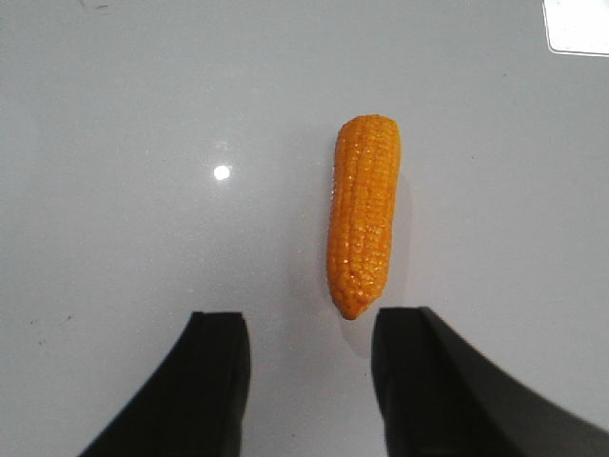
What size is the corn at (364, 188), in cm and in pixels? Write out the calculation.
Real size: about 13.2 cm
Endpoints: (354, 318), (370, 115)
Apparent size = sqrt((370 - 354)^2 + (318 - 115)^2) = 204 px
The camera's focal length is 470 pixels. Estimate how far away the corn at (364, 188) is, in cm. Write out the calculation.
Depth = focal length * real size / apparent size = 470 * 13.2 / 204 = 30.4 cm
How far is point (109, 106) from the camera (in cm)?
37.5
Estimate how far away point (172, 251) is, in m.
0.32
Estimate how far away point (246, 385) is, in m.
0.10
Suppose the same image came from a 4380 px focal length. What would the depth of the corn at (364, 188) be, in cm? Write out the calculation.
Depth = focal length * real size / apparent size = 4380 * 13.2 / 204 = 283.4 cm
